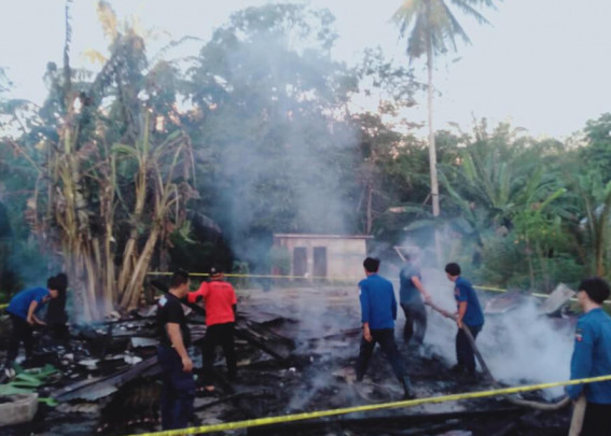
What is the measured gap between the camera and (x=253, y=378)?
727 cm

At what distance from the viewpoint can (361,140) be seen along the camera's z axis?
2538cm

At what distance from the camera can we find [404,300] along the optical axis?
332 inches

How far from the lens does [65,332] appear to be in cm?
869

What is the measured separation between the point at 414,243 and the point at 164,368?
19.1m

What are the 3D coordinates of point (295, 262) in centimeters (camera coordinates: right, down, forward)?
(-40, 184, 2144)

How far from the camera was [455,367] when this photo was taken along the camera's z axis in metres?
7.21

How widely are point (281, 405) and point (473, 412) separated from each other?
218 cm

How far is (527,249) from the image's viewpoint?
13630mm

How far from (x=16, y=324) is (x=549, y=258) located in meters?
12.2

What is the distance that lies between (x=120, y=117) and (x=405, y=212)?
14.2 meters

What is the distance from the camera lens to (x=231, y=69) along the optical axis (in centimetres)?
2329

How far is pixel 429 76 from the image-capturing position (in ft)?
72.1

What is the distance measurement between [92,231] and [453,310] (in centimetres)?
790

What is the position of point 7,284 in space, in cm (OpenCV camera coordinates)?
(-947, 213, 1646)

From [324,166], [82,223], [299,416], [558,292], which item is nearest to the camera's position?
[299,416]

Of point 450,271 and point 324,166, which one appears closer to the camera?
point 450,271

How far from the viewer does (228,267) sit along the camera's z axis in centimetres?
2206

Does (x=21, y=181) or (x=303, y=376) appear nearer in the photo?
(x=303, y=376)

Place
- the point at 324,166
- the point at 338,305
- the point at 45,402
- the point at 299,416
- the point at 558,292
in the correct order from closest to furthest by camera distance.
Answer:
the point at 299,416
the point at 45,402
the point at 558,292
the point at 338,305
the point at 324,166

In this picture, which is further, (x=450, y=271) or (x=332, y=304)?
(x=332, y=304)

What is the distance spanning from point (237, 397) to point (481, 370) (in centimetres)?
355

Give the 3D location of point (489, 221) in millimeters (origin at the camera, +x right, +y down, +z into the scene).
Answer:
(5649, 104, 15873)
